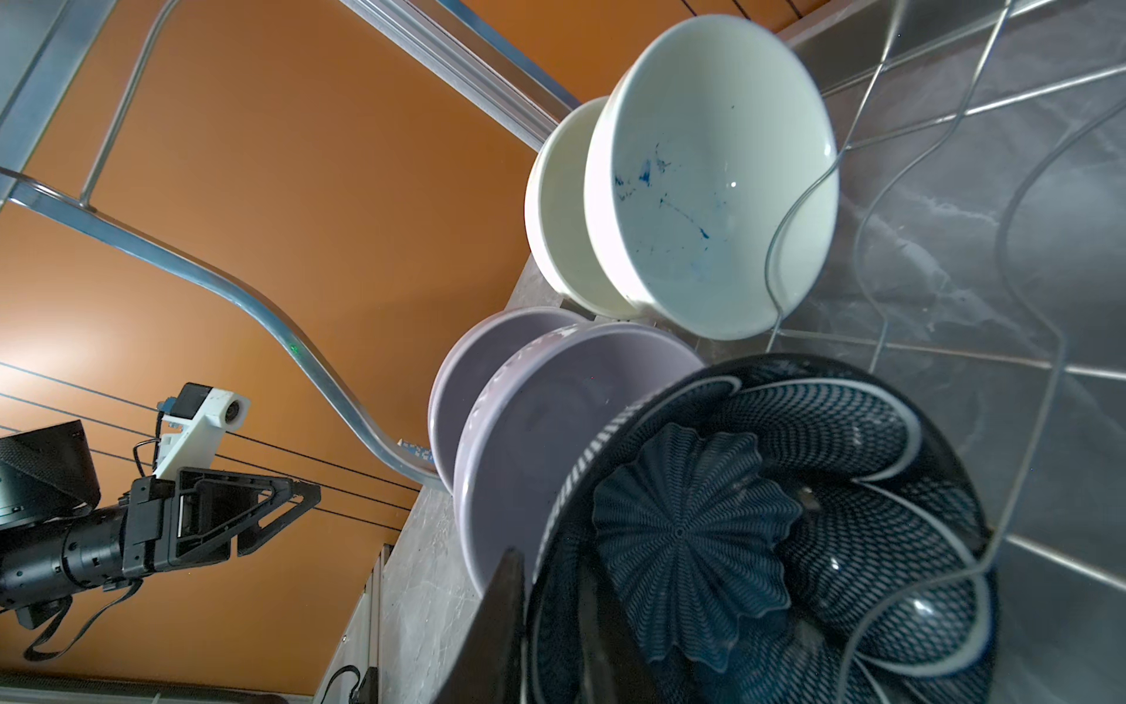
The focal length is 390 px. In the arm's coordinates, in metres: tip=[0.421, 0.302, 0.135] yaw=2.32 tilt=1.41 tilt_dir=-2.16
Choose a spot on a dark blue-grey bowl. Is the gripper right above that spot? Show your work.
Dark blue-grey bowl: pixel (689, 537)
Spot straight below the gripper: (731, 624)
Gap right in the picture ≈ 0.005 m, ignoring height (the point only appears left of the landing spot because of the viewpoint)
Gap up in the picture ≈ 0.019 m
Picture right, in the arm's axes = (cos(yaw), sin(yaw)) = (cos(2.32), sin(2.32)) = (-0.681, 0.732)
Picture up, in the arm's axes = (-sin(yaw), cos(yaw)) = (-0.732, -0.681)
Move = gap right * picture right + gap up * picture up = 0.005 * (-0.681, 0.732) + 0.019 * (-0.732, -0.681) = (-0.017, -0.009) m
New position = tip + move = (0.421, 0.302) + (-0.017, -0.009) = (0.404, 0.293) m
Length of the move = sqrt((-0.017)^2 + (-0.009)^2) = 0.019 m
Lined up (within 0.02 m)? 0.019 < 0.02, so yes
